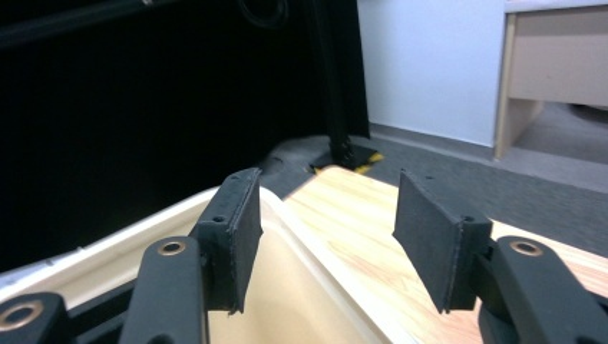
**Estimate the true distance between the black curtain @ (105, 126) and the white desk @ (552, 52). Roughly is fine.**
roughly 164 cm

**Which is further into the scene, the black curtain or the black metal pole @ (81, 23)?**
the black curtain

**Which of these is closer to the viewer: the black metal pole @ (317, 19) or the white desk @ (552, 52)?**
the white desk

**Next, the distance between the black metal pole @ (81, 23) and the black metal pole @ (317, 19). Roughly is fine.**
roughly 88 cm

